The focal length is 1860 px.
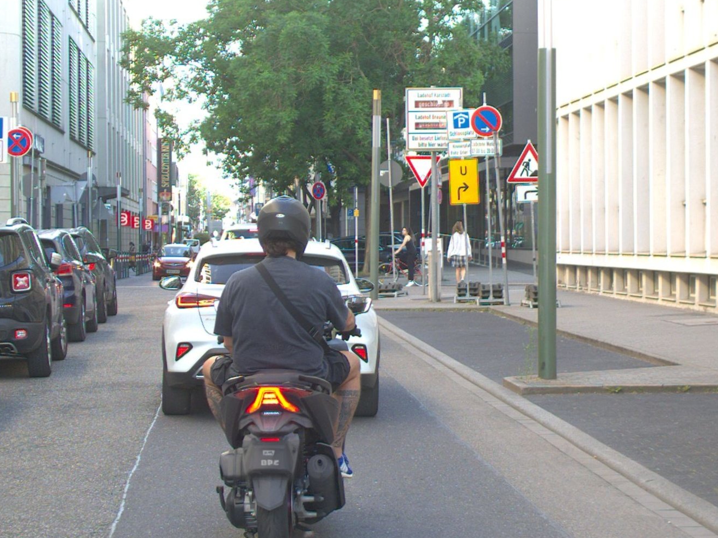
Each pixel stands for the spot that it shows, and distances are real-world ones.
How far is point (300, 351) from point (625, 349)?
49.3 feet

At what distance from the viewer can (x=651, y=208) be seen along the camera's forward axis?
111 ft

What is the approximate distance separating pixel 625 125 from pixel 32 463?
25.3m

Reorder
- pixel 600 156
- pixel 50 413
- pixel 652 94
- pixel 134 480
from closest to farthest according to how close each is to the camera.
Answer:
pixel 134 480
pixel 50 413
pixel 652 94
pixel 600 156

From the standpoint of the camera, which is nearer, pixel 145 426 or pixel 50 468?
pixel 50 468

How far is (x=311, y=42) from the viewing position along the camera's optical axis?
54.6 m

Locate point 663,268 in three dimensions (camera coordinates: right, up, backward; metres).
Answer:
(5.38, 0.01, -32.98)

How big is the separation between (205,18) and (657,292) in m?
28.4

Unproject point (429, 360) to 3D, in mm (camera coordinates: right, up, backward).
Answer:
(876, -1119, -22921)

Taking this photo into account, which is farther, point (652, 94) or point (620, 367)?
point (652, 94)

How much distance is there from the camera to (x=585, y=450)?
1368cm

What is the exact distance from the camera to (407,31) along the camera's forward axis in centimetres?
6439

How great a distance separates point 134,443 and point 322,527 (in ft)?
17.3

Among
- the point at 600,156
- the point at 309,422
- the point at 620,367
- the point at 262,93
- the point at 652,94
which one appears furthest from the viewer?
the point at 262,93

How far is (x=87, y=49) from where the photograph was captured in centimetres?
7465

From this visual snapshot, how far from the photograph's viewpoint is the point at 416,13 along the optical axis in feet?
186

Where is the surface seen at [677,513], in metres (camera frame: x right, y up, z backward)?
(1.81, -1.38, -10.62)

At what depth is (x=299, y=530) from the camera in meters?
8.47

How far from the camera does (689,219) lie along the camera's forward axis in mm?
31175

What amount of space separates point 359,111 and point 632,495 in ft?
153

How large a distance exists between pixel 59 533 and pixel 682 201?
24.1 m

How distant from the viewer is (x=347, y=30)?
199 feet

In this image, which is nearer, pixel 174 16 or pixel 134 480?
pixel 134 480
